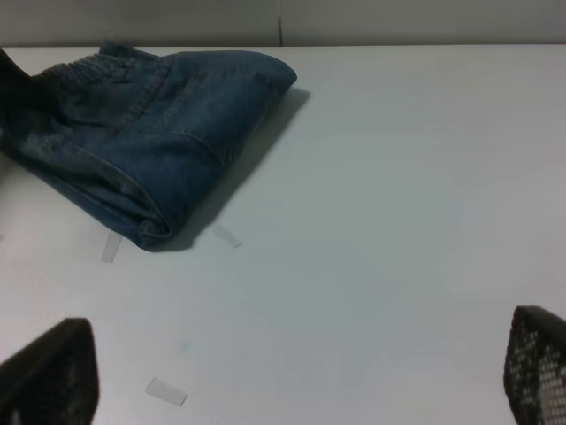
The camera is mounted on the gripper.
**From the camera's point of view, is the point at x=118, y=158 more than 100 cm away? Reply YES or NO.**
NO.

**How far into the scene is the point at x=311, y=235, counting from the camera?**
0.453 m.

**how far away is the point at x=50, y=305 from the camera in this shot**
0.432 m.

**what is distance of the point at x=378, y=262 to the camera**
0.432 m.

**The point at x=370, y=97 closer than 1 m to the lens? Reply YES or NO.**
YES.

